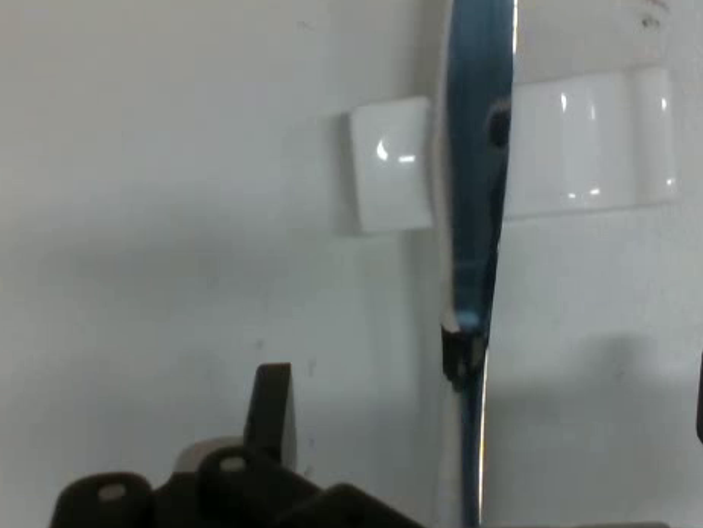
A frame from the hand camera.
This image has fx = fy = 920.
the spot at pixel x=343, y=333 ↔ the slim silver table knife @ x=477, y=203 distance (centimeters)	5.1
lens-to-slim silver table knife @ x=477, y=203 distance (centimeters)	21.6
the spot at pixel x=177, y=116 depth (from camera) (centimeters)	24.3
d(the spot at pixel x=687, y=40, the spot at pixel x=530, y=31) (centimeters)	3.7
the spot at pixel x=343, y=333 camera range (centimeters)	23.9
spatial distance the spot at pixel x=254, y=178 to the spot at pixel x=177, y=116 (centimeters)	2.7
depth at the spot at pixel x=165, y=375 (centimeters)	24.7
